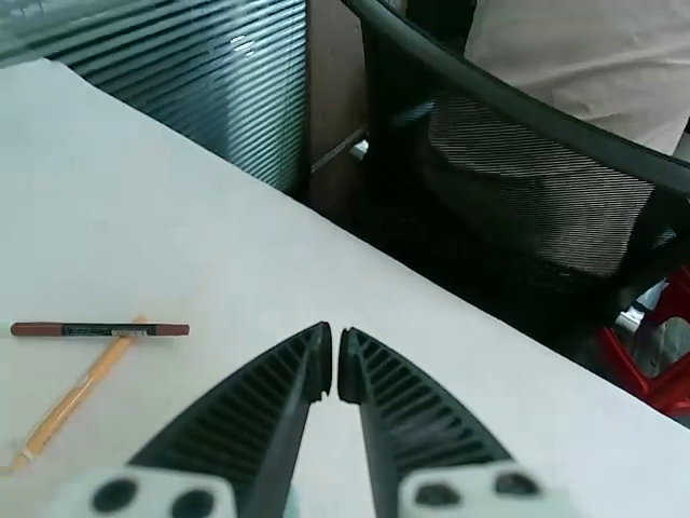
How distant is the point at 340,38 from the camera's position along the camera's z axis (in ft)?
4.004

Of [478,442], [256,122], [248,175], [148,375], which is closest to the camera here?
[478,442]

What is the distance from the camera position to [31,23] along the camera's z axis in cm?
61.4

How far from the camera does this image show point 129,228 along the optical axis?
1.515 feet

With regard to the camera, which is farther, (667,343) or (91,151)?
(667,343)

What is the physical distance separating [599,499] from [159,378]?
0.365m

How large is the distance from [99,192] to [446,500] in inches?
19.51

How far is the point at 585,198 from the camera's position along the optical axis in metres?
0.536

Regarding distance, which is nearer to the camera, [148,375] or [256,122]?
[148,375]

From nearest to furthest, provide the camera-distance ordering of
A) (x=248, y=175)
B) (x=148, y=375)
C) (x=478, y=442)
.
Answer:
(x=478, y=442)
(x=148, y=375)
(x=248, y=175)

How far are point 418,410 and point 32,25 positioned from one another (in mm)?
745

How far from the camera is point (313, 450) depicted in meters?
0.372

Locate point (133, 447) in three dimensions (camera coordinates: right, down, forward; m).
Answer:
(-0.159, 0.135, 0.350)

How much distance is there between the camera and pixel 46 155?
494mm

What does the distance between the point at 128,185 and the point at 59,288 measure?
0.130 metres

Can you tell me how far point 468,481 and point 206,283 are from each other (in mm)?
397

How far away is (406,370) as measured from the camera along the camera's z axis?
0.373ft

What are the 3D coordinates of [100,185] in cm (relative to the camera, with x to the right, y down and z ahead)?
(-25.3, -7.4, 48.5)

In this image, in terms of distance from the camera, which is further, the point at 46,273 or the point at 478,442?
the point at 46,273

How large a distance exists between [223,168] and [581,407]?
42.7 cm

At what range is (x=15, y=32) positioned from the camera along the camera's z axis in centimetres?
59.8

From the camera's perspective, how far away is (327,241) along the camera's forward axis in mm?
499

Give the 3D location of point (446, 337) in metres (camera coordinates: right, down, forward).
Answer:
(0.086, 0.073, 0.457)
